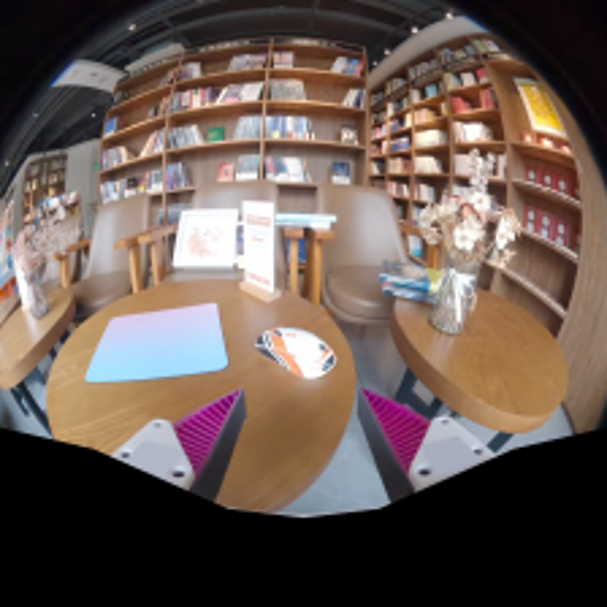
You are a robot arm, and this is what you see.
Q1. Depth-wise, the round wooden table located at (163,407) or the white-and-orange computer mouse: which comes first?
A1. round wooden table

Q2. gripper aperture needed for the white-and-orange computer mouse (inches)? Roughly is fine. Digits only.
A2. 2

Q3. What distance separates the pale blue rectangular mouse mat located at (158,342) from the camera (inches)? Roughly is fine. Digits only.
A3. 14

